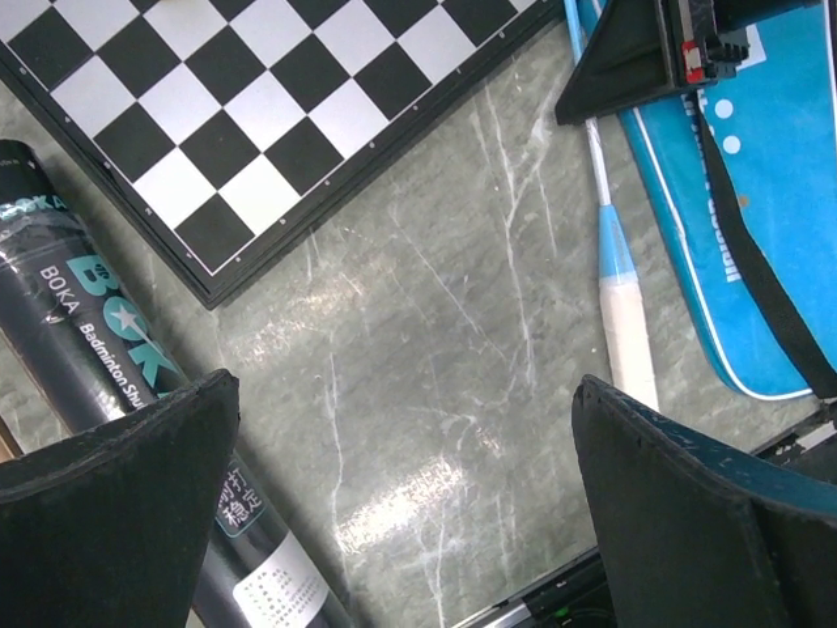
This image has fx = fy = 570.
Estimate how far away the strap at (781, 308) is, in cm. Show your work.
Real span ≈ 18.4 cm
Endpoints: (702, 152), (827, 397)
Span in the image = √((827 − 702)² + (397 − 152)²) = 275 px
Depth = focal length × real span ÷ span in the image = 570 × 18.4 ÷ 275 = 38.1 cm
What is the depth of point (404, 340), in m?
0.371
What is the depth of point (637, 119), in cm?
36.9
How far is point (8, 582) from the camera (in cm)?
6.7
